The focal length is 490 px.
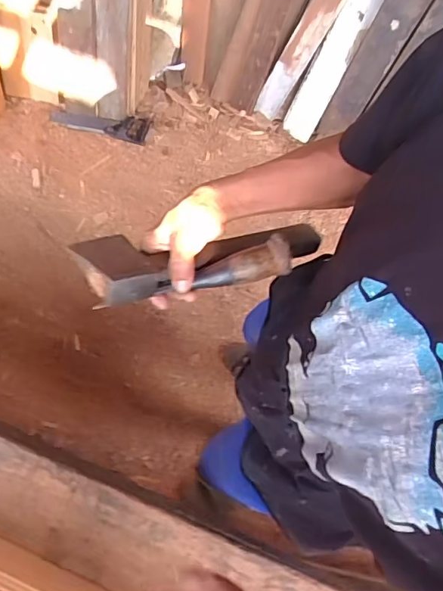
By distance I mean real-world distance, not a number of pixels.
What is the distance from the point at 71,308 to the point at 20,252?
237 millimetres

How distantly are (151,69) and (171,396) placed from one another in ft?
3.475

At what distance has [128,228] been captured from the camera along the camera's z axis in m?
1.498

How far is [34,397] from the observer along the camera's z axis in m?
1.369

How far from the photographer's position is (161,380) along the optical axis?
1.419m

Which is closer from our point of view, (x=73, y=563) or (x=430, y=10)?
(x=73, y=563)

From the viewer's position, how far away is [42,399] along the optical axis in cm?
137.1

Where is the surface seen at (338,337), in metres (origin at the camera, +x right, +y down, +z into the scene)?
(0.092, 0.032, 0.393)

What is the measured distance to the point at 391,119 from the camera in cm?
34.6

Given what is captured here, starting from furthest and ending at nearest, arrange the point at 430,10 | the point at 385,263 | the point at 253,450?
the point at 430,10 → the point at 253,450 → the point at 385,263

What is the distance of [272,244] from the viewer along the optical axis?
0.563 metres

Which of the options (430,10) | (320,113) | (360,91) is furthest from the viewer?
(320,113)

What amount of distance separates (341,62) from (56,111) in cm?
93.1

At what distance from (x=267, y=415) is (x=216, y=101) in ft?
4.248

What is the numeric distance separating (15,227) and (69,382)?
0.503 meters

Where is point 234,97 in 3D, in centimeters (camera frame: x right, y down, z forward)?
(4.4, -65.4, 157.0)

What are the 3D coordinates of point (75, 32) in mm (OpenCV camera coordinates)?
(-416, -750, 1334)

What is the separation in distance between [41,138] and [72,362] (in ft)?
2.340

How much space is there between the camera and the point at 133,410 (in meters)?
1.393

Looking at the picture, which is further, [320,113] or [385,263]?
[320,113]

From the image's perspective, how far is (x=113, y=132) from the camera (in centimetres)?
154.4

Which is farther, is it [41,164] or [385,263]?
[41,164]

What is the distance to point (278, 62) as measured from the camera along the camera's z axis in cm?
147.0
